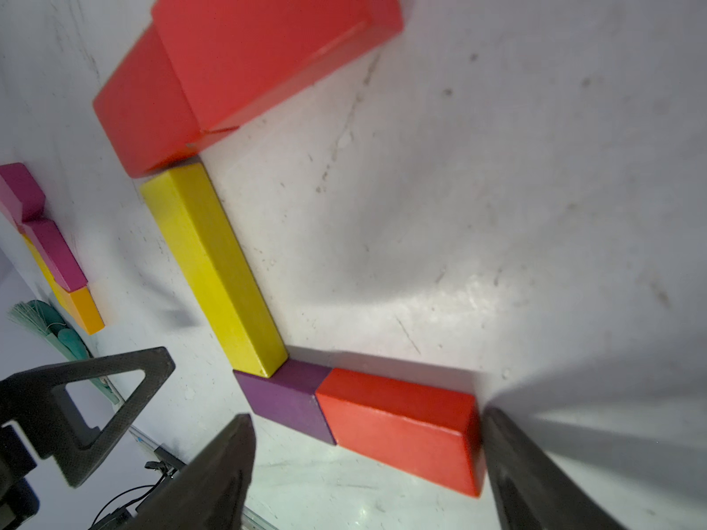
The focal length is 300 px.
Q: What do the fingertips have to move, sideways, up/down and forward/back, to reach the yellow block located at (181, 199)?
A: left 70 mm, up 57 mm, forward 45 mm
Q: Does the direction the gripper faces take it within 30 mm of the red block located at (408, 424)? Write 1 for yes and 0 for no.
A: 1
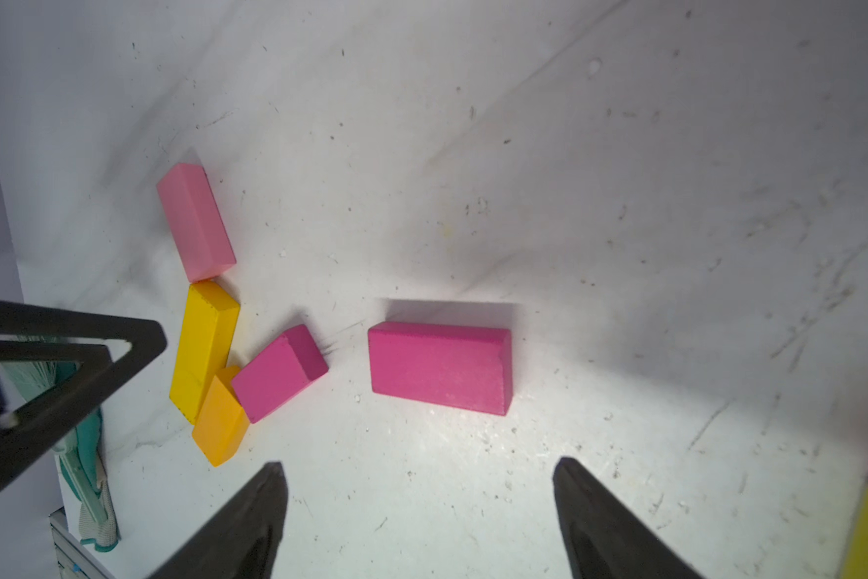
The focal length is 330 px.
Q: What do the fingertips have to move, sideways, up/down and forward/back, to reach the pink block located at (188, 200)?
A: left 136 mm, up 44 mm, forward 132 mm
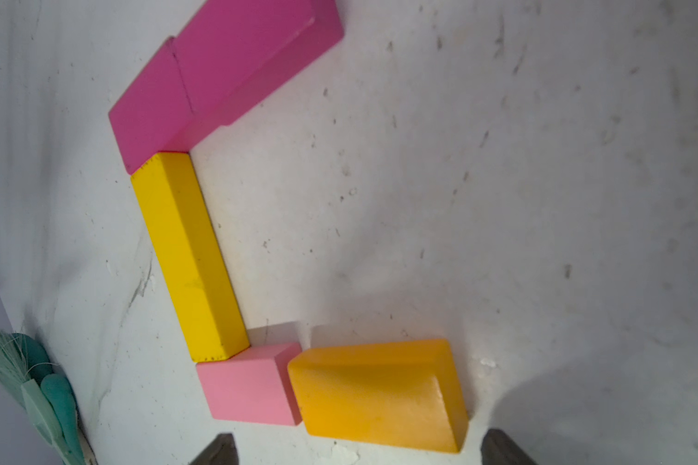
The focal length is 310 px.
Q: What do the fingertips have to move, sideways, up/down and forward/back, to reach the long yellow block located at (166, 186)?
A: left 86 mm, up 58 mm, forward 76 mm
